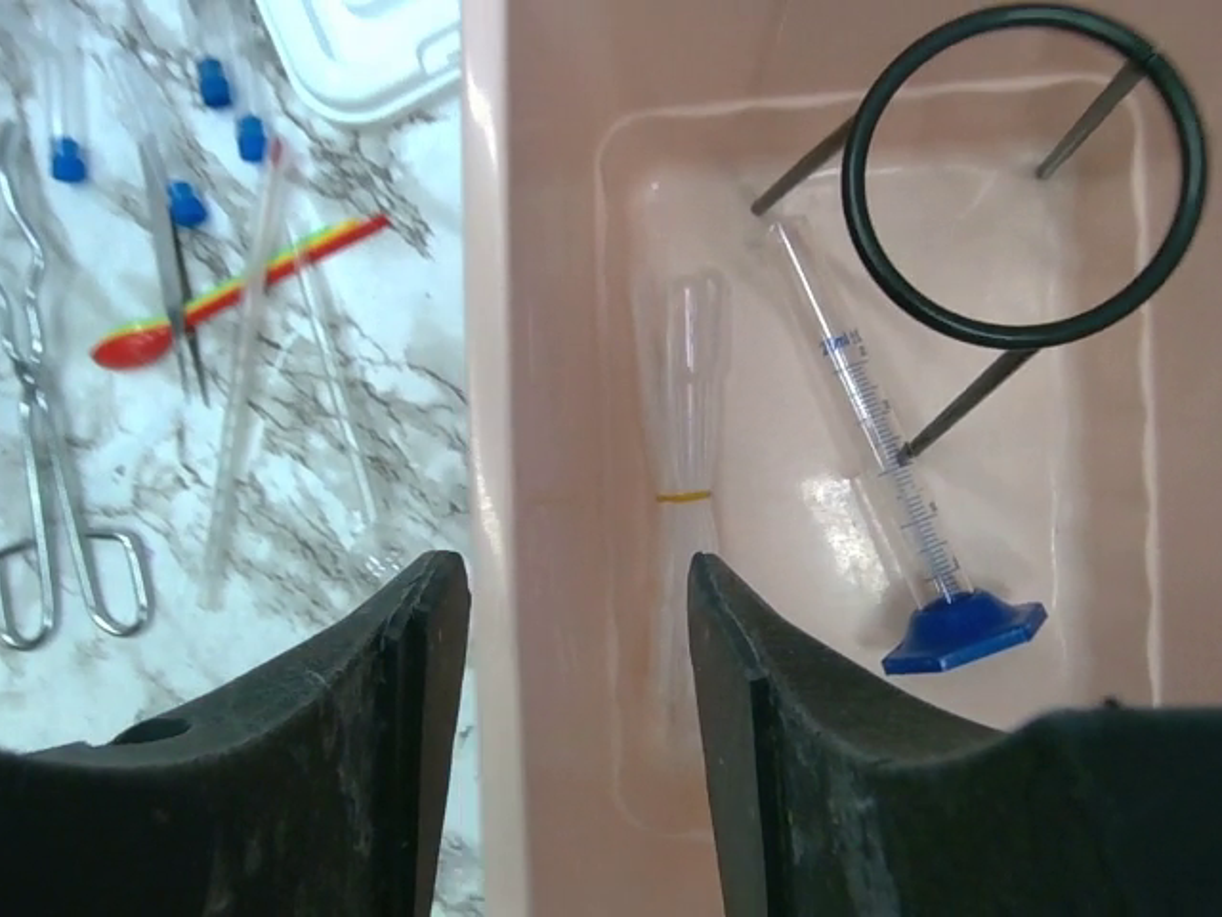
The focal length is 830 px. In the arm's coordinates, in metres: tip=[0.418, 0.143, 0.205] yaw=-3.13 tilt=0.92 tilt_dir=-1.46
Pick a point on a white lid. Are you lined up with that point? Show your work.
White lid: at (365, 48)
Spot straight below the gripper: (650, 529)
Gap right in the image ≈ -0.115 m
Gap up in the image ≈ 0.195 m
Image right, in the arm's axes = (cos(yaw), sin(yaw)) = (cos(-3.13), sin(-3.13)) = (-1.000, -0.012)
Image up, in the arm's axes = (-sin(yaw), cos(yaw)) = (0.012, -1.000)
Move = gap right · image right + gap up · image up = -0.115 · (-1.000, -0.012) + 0.195 · (0.012, -1.000) = (0.117, -0.194) m
Target = tip + move = (0.418, 0.143) + (0.117, -0.194) = (0.535, -0.051) m
Distance to move = √(0.117² + (-0.194)²) = 0.227 m
Lined up (within 0.02 m)? 0.227 ≥ 0.02, so no
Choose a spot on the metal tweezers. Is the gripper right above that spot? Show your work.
Metal tweezers: at (50, 491)
Spot straight below the gripper: (650, 529)
Gap right in the image ≈ -0.274 m
Gap up in the image ≈ 0.016 m
Image right, in the arm's axes = (cos(yaw), sin(yaw)) = (cos(-3.13), sin(-3.13)) = (-1.000, -0.012)
Image up, in the arm's axes = (-sin(yaw), cos(yaw)) = (0.012, -1.000)
Move = gap right · image right + gap up · image up = -0.274 · (-1.000, -0.012) + 0.016 · (0.012, -1.000) = (0.274, -0.013) m
Target = tip + move = (0.418, 0.143) + (0.274, -0.013) = (0.692, 0.130) m
Distance to move = √(0.274² + (-0.013)²) = 0.274 m
Lined up (within 0.02 m)? 0.274 ≥ 0.02, so no
